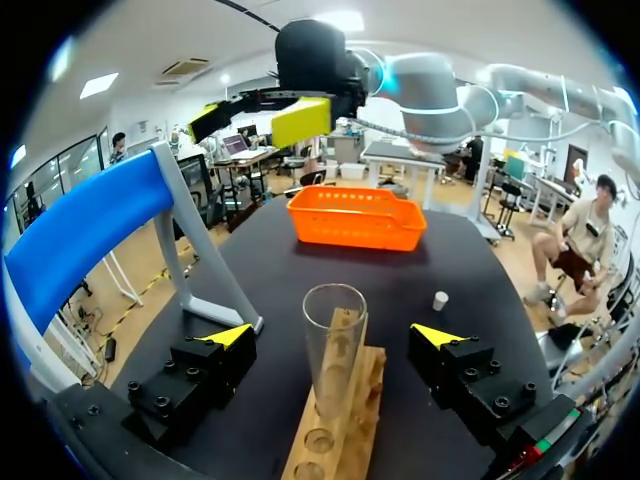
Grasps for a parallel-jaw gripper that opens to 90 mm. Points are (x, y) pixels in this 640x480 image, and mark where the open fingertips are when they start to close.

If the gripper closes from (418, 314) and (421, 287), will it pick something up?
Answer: No

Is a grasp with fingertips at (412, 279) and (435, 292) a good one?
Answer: No

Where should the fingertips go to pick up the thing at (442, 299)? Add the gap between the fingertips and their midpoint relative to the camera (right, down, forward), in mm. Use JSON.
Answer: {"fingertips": [[426, 300], [448, 310]], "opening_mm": 42, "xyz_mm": [176, 91, 308]}

